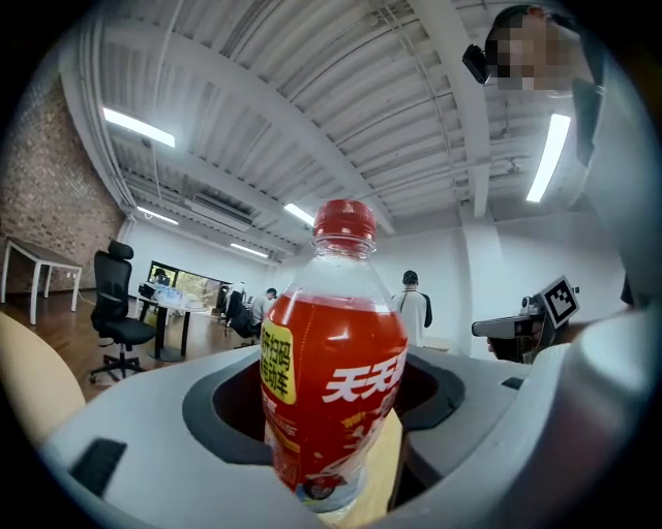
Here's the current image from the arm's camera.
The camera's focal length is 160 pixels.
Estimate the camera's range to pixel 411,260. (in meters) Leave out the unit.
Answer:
2.71
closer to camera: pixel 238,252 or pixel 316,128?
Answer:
pixel 316,128
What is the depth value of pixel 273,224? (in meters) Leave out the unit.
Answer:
4.06
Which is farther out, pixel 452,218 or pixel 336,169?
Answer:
pixel 452,218
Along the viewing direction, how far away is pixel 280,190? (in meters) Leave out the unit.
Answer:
2.65
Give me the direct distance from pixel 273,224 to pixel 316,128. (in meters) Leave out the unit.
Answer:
2.99
